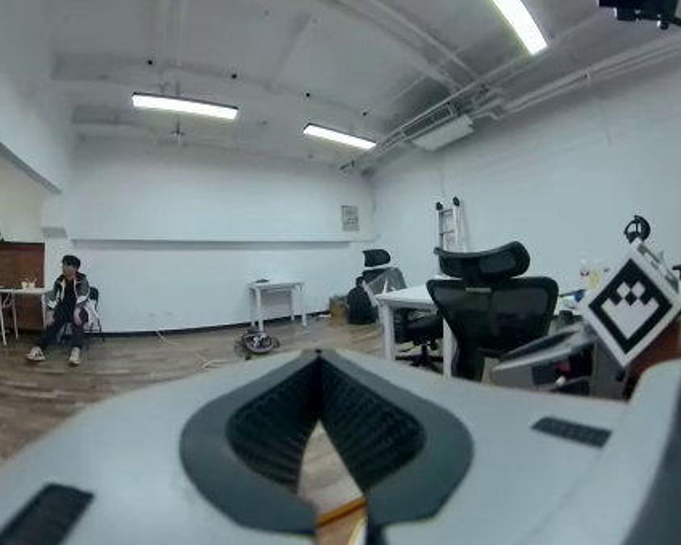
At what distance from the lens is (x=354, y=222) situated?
16.807 ft

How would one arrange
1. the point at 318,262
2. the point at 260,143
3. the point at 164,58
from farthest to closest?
the point at 318,262 → the point at 260,143 → the point at 164,58

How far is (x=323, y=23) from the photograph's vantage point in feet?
5.642

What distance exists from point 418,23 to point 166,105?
9.766ft

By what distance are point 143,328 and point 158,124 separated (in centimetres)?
309.5

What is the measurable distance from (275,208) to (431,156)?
118.38 inches

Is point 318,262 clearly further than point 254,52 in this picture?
Yes

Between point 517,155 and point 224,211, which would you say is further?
point 224,211

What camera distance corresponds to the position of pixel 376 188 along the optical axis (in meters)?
5.222

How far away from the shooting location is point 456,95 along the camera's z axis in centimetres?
247.8

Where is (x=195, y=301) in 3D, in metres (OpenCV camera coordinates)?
(-2.252, 0.511, 3.466)

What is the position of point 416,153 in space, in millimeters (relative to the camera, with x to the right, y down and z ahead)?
(1509, -2247, 4244)

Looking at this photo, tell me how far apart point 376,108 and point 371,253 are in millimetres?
2560

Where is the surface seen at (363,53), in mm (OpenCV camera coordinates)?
(332, -2595, 2220)

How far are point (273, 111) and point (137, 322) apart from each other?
378.2 cm

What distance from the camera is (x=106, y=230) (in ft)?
8.577

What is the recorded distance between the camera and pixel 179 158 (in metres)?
3.125

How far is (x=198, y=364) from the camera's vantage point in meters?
2.310

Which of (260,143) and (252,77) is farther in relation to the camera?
(260,143)

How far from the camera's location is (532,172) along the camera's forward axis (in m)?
2.724

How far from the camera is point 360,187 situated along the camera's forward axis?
205.01 inches

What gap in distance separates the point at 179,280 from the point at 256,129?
271.1cm

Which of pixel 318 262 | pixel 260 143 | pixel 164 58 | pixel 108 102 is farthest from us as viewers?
pixel 318 262
